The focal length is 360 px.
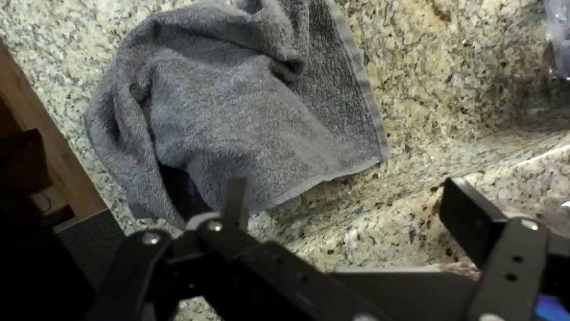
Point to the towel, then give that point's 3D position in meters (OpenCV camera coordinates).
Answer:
[258,113], at (-0.025, -0.045, 0.339)

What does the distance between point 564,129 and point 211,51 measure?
1.293ft

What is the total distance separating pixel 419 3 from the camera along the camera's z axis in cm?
42.9

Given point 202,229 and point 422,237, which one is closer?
point 202,229

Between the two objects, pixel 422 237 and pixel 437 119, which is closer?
pixel 422 237

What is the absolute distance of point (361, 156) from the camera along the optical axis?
1.533 feet

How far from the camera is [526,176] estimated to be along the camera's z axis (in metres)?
0.36

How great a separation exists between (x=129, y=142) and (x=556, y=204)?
0.45 m

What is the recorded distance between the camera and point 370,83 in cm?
45.1

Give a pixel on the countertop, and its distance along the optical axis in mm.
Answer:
(386, 233), 382 mm

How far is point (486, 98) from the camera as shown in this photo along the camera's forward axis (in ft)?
1.50

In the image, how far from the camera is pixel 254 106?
1.117ft

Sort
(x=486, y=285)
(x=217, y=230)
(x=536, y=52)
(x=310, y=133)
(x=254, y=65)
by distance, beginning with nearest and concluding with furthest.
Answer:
(x=486, y=285) → (x=217, y=230) → (x=254, y=65) → (x=310, y=133) → (x=536, y=52)

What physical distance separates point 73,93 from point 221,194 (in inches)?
10.50

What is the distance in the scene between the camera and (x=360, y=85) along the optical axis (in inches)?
17.70

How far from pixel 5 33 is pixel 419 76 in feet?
1.72

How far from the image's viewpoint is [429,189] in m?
0.39

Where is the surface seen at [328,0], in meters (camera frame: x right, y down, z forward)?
(0.051, -0.187, 0.420)

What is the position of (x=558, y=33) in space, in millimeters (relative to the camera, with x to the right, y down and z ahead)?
(315, -147, 418)
